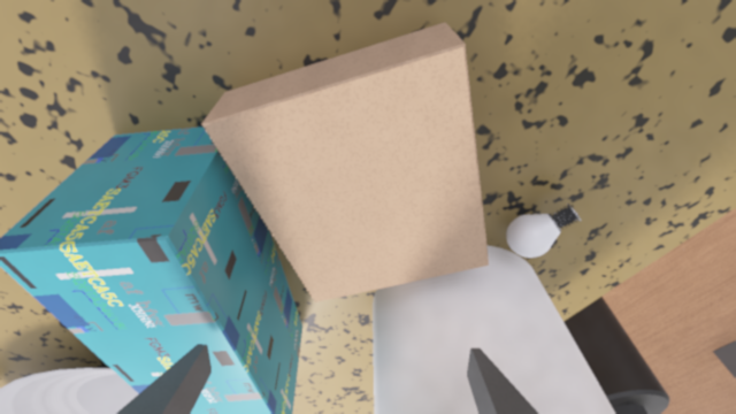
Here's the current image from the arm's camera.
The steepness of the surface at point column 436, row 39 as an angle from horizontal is 90°.
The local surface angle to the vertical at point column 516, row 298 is 2°.
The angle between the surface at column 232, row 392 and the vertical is 90°.
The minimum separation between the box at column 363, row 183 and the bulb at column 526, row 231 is 17 mm.
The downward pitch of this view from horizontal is 51°.
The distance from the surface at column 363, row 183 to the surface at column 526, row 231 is 100 mm.
